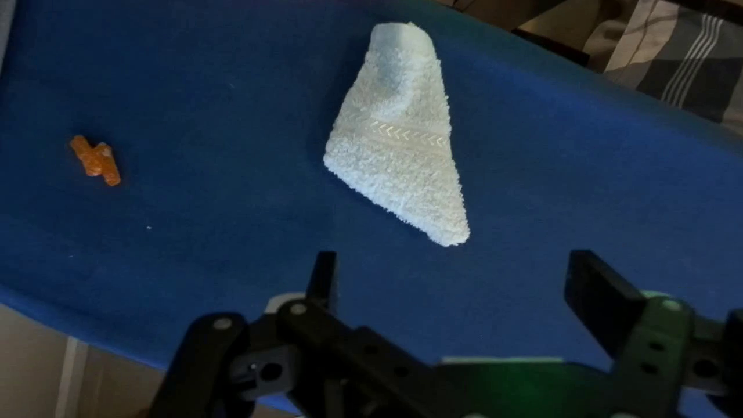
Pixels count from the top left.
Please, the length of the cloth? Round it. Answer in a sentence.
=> I make the cloth about 13 centimetres.
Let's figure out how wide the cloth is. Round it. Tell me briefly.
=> Just about 9 centimetres.
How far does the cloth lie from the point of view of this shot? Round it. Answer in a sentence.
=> I'd estimate 31 centimetres.
